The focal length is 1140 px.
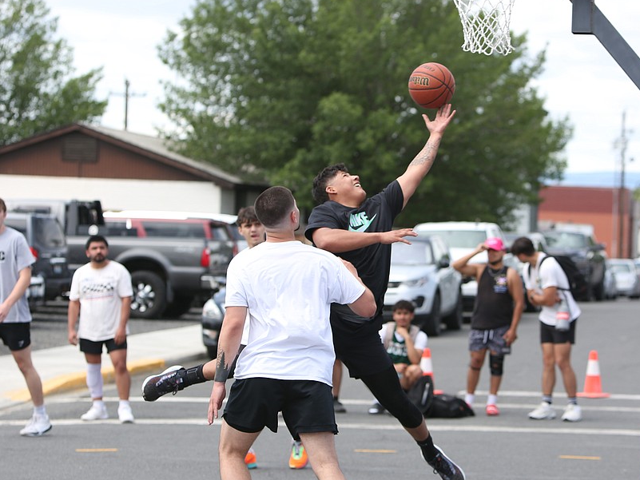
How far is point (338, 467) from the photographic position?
529cm

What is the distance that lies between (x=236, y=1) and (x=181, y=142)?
5.87m

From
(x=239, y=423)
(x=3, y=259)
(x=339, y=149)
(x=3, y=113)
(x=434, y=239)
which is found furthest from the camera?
(x=3, y=113)

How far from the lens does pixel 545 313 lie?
11.7m

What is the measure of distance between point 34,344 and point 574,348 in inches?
367

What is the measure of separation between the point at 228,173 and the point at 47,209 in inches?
719

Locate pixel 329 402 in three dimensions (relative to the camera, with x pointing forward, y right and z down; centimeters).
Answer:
(541, 5, 77)

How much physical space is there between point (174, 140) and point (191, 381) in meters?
37.1

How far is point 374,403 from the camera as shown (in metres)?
12.4

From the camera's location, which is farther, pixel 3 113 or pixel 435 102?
pixel 3 113

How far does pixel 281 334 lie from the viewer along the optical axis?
5.34m

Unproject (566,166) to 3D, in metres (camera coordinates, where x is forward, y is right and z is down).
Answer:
(46.08, 10.01, -2.99)

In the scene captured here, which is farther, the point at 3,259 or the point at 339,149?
the point at 339,149

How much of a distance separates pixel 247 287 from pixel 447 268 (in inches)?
647

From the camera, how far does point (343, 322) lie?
6.50 meters

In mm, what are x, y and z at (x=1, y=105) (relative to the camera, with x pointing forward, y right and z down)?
(57572, -15973, -6767)

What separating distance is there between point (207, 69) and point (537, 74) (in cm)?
1166

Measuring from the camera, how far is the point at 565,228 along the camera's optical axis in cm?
6503

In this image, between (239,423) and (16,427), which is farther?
(16,427)

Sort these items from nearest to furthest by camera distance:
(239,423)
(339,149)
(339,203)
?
1. (239,423)
2. (339,203)
3. (339,149)

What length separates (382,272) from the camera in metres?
6.58

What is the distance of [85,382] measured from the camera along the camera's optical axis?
14.1 m

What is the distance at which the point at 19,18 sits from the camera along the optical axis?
189 ft
